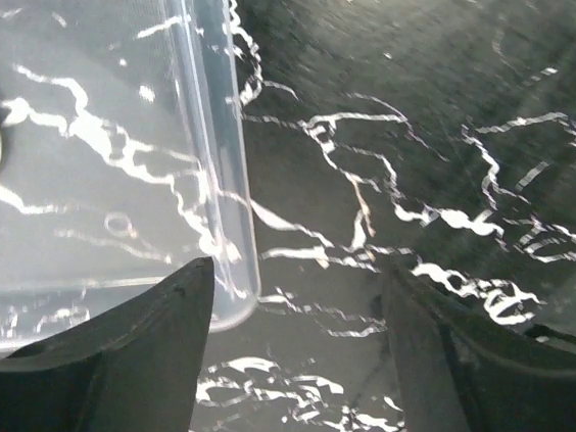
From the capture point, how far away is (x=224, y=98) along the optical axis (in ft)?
0.54

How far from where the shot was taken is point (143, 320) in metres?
0.09

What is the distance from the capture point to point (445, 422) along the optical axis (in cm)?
8.5

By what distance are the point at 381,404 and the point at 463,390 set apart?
24.2cm

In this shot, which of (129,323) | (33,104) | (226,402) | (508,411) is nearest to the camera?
(508,411)

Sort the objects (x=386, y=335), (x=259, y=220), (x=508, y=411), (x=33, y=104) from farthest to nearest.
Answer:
1. (x=386, y=335)
2. (x=259, y=220)
3. (x=33, y=104)
4. (x=508, y=411)

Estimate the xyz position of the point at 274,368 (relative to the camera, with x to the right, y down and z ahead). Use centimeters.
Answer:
(-0.8, 9.0, 26.1)

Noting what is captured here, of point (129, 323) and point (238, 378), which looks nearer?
point (129, 323)

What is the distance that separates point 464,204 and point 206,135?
0.392ft

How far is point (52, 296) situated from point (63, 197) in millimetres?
59

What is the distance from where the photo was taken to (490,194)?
0.20 m

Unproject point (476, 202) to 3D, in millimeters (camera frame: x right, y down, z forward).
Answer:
(87, -6, 201)

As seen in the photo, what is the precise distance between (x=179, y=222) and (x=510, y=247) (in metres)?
0.16

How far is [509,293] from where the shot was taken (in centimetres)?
24.0

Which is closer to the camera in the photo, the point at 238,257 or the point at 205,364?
the point at 238,257

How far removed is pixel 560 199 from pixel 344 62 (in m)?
0.13

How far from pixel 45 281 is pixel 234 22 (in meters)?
0.15

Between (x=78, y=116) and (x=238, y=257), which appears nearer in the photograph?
(x=78, y=116)

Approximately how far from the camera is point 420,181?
191 mm

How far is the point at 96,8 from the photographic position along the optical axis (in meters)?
0.14

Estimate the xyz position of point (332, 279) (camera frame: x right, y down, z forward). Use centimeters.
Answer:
(2.3, 3.2, 22.2)

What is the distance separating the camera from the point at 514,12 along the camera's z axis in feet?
0.50

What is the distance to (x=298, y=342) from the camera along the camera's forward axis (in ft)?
0.81
